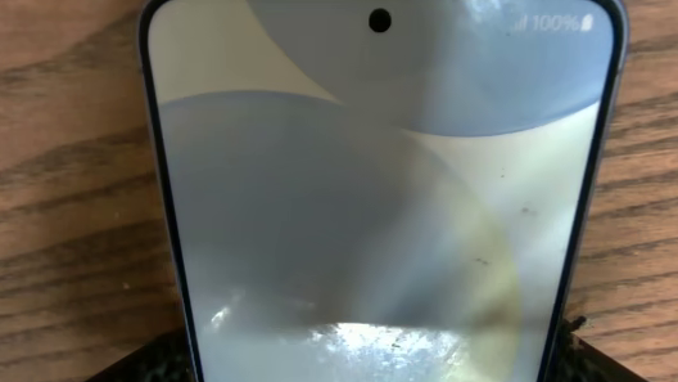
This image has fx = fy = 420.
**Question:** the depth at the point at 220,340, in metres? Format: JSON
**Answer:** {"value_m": 0.083}

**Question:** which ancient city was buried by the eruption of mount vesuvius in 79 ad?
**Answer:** pompeii

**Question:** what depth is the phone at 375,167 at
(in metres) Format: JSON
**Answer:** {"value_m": 0.070}

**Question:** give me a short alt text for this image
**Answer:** smartphone on a wooden surface

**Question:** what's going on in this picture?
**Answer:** a smartphone with pale blue and cream curved shapes on its screen is lying on a wood-grain surface, with light reflecting off the glass.

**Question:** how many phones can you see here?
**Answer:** there's just one phone.

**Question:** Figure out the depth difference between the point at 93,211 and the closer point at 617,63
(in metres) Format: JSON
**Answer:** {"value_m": 0.021}

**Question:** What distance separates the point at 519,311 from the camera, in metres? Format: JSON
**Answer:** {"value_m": 0.080}

